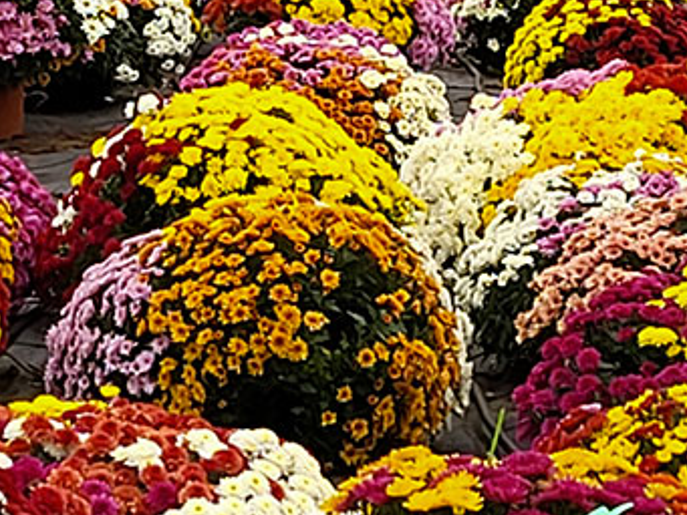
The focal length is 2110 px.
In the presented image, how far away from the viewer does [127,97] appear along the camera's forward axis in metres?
7.92

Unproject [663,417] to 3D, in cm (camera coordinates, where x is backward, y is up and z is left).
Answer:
(-359, -27, -55)

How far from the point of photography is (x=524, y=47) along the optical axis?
23.6 ft

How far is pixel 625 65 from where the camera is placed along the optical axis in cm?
601

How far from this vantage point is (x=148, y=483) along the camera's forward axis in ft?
10.9

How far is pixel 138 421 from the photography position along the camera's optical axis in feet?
11.6

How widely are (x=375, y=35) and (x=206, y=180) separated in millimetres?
2080

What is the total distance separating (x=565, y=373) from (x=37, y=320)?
6.18 feet

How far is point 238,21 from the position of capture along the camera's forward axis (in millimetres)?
7705

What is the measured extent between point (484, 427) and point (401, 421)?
1.91 feet

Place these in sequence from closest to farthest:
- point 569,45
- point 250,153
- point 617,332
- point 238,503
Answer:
1. point 238,503
2. point 617,332
3. point 250,153
4. point 569,45

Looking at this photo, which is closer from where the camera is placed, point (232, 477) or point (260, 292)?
point (232, 477)

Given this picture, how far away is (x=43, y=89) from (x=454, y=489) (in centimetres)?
494

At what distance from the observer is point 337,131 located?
545cm

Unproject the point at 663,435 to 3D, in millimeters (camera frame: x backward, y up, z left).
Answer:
(-3527, -299, -537)

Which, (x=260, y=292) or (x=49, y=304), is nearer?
(x=260, y=292)

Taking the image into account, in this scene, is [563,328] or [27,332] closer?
[563,328]

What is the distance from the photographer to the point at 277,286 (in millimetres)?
4330

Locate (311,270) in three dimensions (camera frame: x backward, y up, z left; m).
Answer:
(-4.36, -0.03, 0.07)

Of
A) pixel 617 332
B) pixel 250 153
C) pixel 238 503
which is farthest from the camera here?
pixel 250 153

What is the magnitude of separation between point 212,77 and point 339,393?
2258mm

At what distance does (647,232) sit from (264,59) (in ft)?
6.80

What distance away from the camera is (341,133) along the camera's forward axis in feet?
17.9
